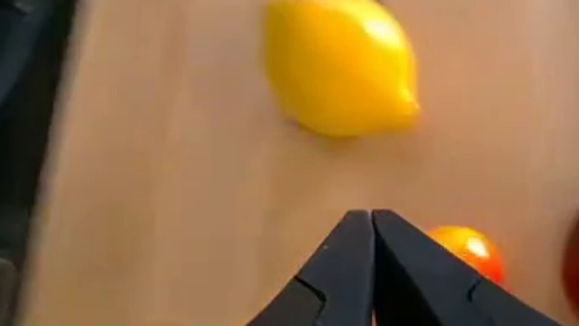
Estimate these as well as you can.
I'd like to know which is nearer the camera: the spot at pixel column 406, row 246 or the spot at pixel column 47, row 116.
(A) the spot at pixel column 406, row 246
(B) the spot at pixel column 47, row 116
=> A
Could you estimate how far the spot at pixel column 468, row 171 is from the camera?
(A) 9 centimetres
(B) 30 centimetres
(C) 17 centimetres
=> C
Out of the spot at pixel column 236, row 117 and the spot at pixel column 558, row 32, which is closer in?
(A) the spot at pixel column 236, row 117
(B) the spot at pixel column 558, row 32
=> B
How far off is the spot at pixel column 352, row 35 from the spot at pixel column 468, row 171?
(A) 6 centimetres
(B) 9 centimetres
=> A
